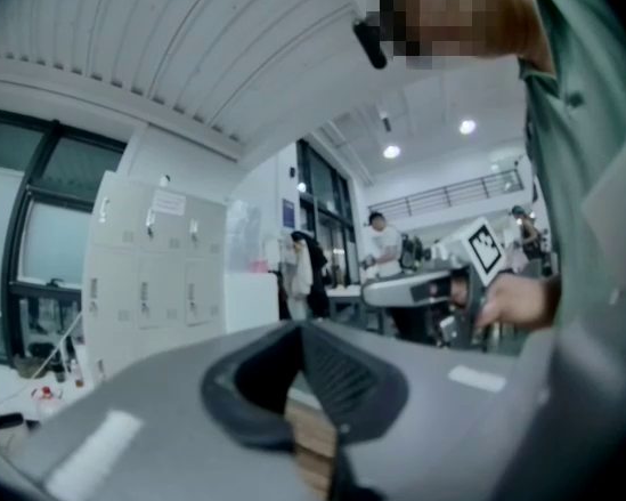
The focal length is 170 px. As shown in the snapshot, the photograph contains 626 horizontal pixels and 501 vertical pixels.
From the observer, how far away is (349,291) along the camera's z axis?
1892 mm

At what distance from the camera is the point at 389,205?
5.69 m

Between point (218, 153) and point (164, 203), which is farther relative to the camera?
point (218, 153)

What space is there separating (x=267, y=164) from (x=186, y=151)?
1191mm

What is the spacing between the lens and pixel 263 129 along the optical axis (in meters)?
1.59

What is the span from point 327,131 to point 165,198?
4420mm

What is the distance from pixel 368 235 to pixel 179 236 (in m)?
5.56

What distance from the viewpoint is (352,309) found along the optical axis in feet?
6.95

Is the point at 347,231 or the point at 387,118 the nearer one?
the point at 387,118

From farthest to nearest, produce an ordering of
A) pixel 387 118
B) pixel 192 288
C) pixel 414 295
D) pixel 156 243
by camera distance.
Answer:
pixel 387 118 > pixel 192 288 > pixel 156 243 > pixel 414 295

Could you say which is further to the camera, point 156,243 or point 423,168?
point 423,168

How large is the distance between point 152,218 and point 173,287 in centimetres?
45.0

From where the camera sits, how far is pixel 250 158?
1772 mm

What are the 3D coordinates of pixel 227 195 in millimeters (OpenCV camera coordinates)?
(-956, -610, 1721)

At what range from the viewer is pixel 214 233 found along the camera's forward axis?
1140 millimetres

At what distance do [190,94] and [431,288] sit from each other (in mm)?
2134

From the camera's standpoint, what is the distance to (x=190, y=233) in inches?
39.05

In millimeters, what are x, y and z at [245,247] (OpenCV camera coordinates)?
(-632, -27, 1539)

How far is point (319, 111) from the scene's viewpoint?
1.27m

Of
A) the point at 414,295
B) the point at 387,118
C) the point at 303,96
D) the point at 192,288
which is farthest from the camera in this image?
the point at 387,118

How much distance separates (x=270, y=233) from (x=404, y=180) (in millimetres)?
5475

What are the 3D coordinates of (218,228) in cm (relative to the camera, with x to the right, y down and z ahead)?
(-71.0, -15.7, 116.8)

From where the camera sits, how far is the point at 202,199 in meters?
1.07
